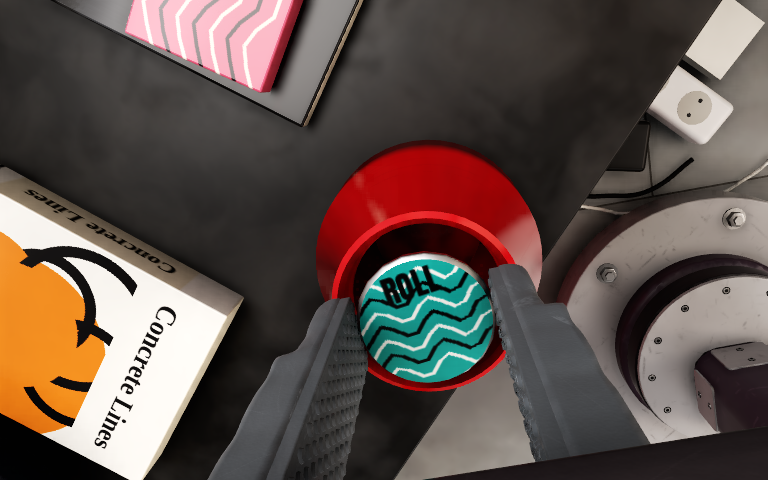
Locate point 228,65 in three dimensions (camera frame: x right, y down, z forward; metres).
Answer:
(-0.068, -0.076, 0.253)

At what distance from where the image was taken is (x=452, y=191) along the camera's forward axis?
0.204m

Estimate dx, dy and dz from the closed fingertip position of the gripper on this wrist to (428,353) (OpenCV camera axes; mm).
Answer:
(1, 11, -3)

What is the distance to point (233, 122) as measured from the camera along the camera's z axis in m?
0.287

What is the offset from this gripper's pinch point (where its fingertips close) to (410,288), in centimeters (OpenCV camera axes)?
(-0.5, -1.0, -0.8)

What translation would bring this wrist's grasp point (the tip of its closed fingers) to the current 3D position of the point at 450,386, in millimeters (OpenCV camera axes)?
(9, 26, 15)

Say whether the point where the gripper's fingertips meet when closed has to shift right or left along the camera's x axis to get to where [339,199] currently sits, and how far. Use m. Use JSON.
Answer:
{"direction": "left", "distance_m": 0.031}

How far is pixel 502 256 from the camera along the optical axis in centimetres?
18.5

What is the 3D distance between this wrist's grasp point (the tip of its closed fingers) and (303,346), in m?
0.047

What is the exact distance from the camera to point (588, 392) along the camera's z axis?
0.100 metres

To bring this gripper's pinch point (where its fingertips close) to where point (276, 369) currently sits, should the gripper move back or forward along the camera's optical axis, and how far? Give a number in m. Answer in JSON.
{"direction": "back", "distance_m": 0.042}

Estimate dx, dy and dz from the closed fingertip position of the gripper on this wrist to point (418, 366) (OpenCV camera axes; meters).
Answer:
(-0.003, 0.015, -0.001)

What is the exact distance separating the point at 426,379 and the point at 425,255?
41 mm

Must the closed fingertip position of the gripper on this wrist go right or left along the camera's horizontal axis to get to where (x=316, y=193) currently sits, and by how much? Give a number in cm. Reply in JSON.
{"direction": "left", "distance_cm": 4.8}

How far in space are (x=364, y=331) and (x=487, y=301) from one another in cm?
3.9

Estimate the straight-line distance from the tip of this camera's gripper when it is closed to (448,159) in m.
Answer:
0.067

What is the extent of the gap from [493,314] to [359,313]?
0.041m

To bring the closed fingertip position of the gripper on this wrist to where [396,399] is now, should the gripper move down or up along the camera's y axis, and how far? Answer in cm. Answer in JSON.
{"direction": "down", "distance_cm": 6.4}

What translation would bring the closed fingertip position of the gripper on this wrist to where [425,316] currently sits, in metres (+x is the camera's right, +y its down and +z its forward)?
(-0.001, -0.001, -0.006)

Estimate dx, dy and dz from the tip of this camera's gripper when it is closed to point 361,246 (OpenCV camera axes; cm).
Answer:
(-2.1, -2.2, 0.4)
